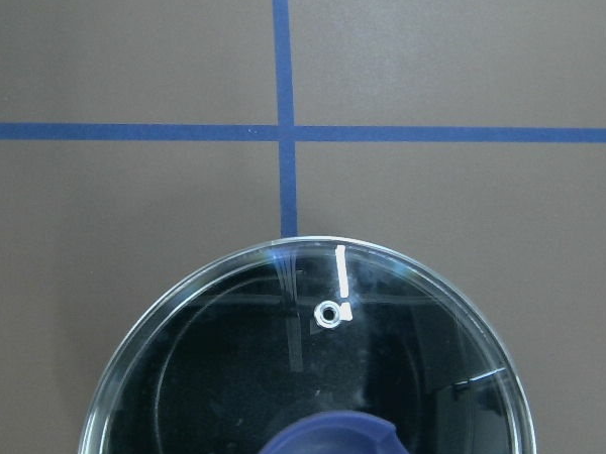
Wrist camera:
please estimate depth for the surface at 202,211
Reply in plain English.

Roughly 11.2 inches from the viewpoint.

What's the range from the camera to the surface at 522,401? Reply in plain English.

Maybe 8.2 inches.

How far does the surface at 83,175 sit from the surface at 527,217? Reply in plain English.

It comes to 11.2 inches.

